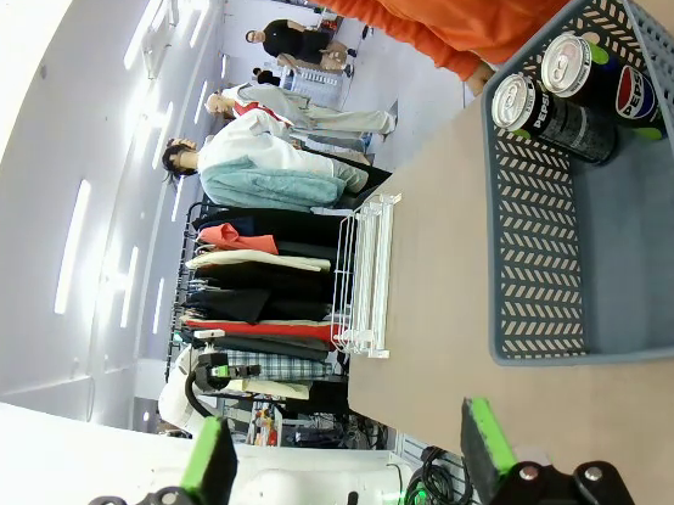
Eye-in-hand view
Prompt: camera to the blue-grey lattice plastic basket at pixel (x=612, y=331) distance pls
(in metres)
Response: Approximately 0.43 metres.

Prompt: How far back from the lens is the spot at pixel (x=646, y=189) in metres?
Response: Approximately 0.41 metres.

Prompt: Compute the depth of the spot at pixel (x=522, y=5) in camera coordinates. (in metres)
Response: Approximately 0.59 metres.

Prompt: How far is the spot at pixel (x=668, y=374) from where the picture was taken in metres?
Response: Approximately 0.35 metres.

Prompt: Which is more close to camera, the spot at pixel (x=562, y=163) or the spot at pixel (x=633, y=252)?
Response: The spot at pixel (x=633, y=252).

